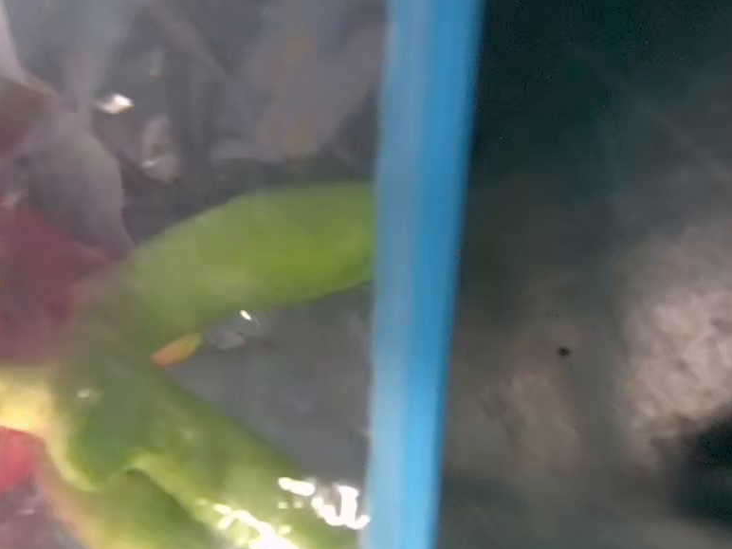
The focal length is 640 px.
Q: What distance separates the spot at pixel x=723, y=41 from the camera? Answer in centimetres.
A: about 8.1 cm
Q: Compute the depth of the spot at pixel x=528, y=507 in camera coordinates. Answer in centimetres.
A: about 12.3 cm
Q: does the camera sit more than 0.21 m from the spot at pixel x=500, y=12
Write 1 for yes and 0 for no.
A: 0
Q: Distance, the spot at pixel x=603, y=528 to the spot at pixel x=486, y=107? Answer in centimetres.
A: about 6.9 cm
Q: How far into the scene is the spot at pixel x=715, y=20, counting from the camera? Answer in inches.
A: about 3.2 in
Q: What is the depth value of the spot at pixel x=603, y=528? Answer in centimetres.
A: about 11.5 cm
